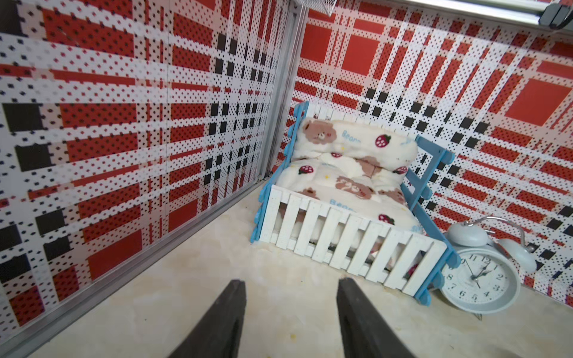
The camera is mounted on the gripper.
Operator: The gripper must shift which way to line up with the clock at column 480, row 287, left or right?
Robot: right
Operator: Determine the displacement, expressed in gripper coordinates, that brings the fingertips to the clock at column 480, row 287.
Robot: Right by 0.302 meters, down by 0.202 meters and forward by 0.147 meters.
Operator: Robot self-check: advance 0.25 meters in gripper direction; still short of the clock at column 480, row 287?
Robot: No.
